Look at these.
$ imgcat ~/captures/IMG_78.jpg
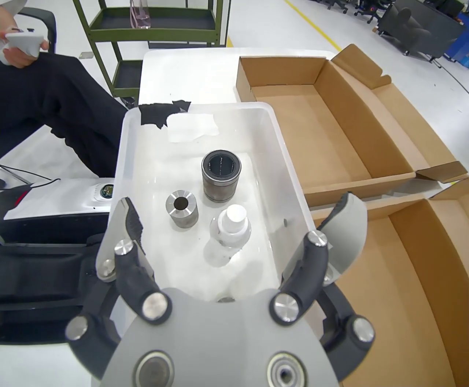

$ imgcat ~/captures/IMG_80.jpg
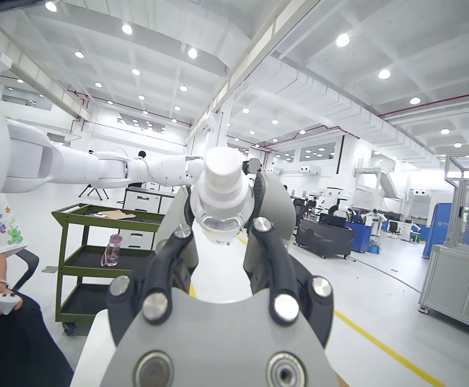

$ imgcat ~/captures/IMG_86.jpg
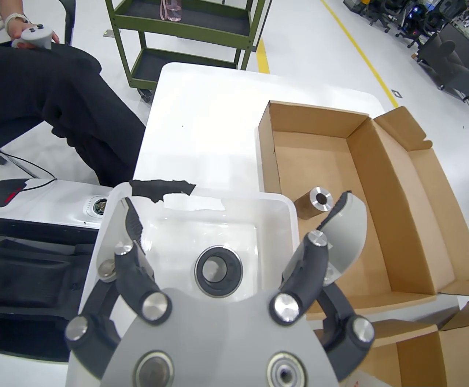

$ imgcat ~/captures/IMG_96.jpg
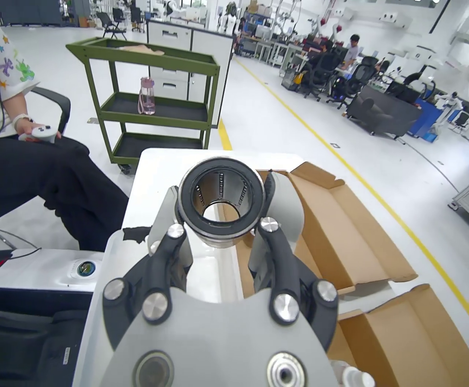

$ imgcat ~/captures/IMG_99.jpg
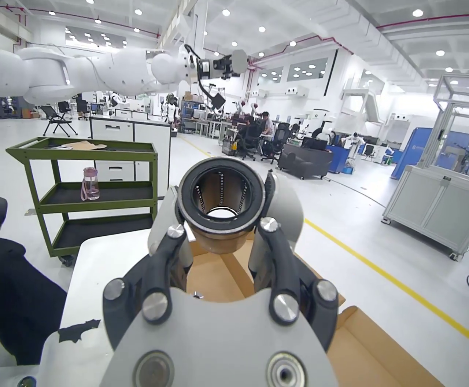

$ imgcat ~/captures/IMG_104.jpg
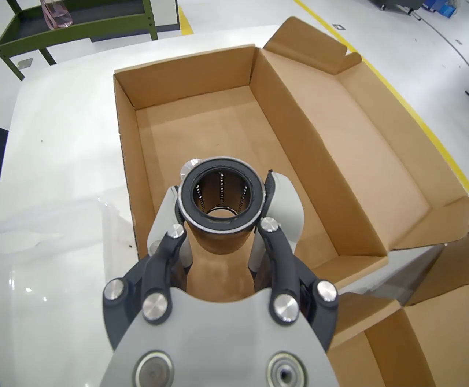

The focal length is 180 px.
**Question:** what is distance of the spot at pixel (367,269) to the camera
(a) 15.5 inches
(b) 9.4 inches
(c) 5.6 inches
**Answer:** (c) 5.6 inches

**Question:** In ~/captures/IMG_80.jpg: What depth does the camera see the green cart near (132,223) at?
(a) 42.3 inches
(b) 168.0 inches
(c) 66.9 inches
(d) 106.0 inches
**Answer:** (a) 42.3 inches

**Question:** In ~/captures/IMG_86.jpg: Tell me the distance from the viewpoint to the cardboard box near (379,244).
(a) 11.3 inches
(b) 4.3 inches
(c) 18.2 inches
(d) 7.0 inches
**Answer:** (a) 11.3 inches

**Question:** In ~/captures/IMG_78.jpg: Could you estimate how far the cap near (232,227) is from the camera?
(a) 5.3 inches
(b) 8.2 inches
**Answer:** (a) 5.3 inches

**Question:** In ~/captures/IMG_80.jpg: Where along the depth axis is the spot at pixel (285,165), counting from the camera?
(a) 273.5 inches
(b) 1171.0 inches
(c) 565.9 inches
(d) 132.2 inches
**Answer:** (a) 273.5 inches

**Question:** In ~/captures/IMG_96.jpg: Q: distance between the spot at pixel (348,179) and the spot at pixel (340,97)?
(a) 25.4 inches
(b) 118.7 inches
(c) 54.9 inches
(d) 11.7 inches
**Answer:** (b) 118.7 inches

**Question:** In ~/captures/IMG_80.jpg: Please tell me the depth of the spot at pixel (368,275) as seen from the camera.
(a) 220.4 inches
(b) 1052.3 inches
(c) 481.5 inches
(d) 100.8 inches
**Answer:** (d) 100.8 inches

